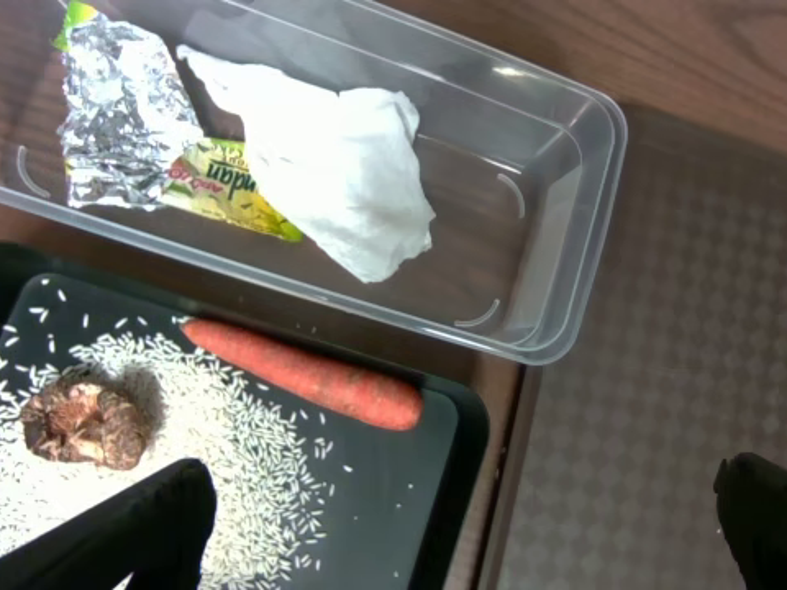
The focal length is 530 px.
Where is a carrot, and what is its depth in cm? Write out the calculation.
Pixel: (363, 394)
Endpoints: (185, 330), (419, 414)
Size in pixels = sqrt((419 - 185)**2 + (414 - 330)**2) = 249 px
Physical size ~ 13.4 cm
Depth = focal length * physical size / size in pixels = 530 * 13.4 / 249 = 28.5 cm
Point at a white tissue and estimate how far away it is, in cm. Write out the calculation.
Pixel: (330, 158)
Endpoints: (255, 179), (400, 93)
Size in pixels = sqrt((400 - 255)**2 + (179 - 93)**2) = 169 px
Physical size ~ 9.3 cm
Depth = focal length * physical size / size in pixels = 530 * 9.3 / 169 = 29.2 cm
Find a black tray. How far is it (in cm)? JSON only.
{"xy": [395, 510], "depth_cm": 30.4}
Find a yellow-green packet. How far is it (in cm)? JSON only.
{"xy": [210, 187], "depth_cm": 29.1}
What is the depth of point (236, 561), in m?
0.287
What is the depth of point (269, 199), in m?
0.293
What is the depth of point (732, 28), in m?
0.386
